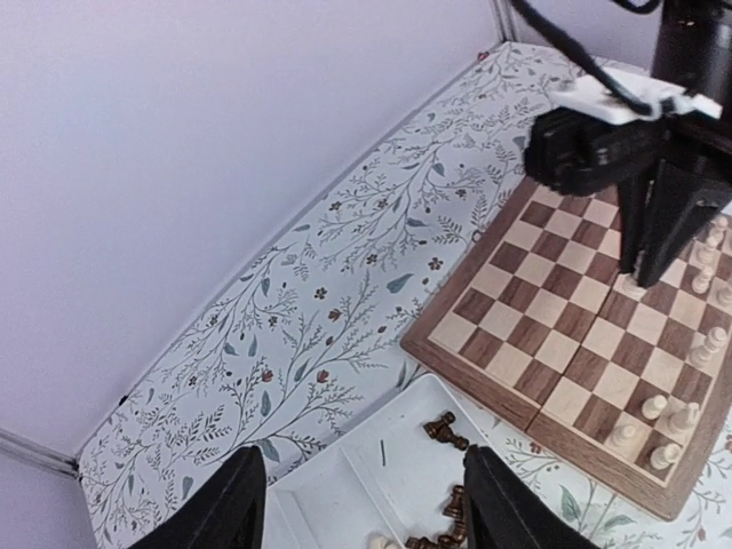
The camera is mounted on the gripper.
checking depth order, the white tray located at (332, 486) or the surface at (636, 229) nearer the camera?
the surface at (636, 229)
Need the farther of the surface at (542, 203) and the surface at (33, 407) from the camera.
the surface at (33, 407)
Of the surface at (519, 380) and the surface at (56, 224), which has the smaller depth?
the surface at (519, 380)
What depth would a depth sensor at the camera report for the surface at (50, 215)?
approximately 37.2 cm
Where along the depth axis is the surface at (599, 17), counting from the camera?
approximately 49.2 cm
